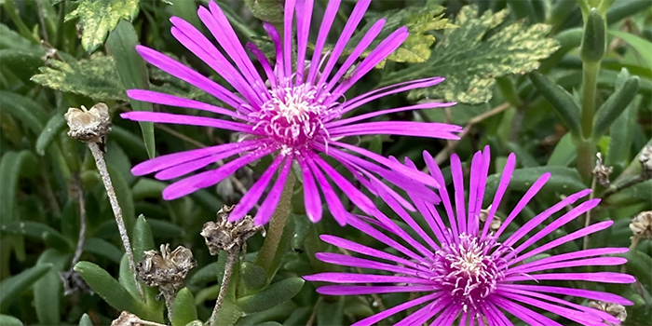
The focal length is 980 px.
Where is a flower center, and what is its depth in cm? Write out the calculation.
Location: (295, 115)
Edges: (254, 117), (338, 111)
Apparent size = √((338 − 254)² + (117 − 111)²) = 84 px
True size ≈ 1.1 cm
Depth = focal length × true size ÷ apparent size = 980 × 1.1 ÷ 84 = 12.8 cm
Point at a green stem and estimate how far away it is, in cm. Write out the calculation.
Location: (277, 227)
Edges: (267, 275), (292, 174)
Apparent size = √((292 − 267)² + (275 − 174)²) = 104 px
True size ≈ 1.4 cm
Depth = focal length × true size ÷ apparent size = 980 × 1.4 ÷ 104 = 13.2 cm
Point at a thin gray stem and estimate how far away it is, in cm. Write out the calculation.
Location: (115, 209)
Edges: (91, 142), (143, 298)
Apparent size = √((143 − 91)² + (298 − 142)²) = 164 px
True size ≈ 2.2 cm
Depth = focal length × true size ÷ apparent size = 980 × 2.2 ÷ 164 = 13.1 cm
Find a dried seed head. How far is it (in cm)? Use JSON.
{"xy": [228, 231], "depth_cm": 12.4}
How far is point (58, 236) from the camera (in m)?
0.168
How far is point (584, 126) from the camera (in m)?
0.167
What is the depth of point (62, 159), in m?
0.170
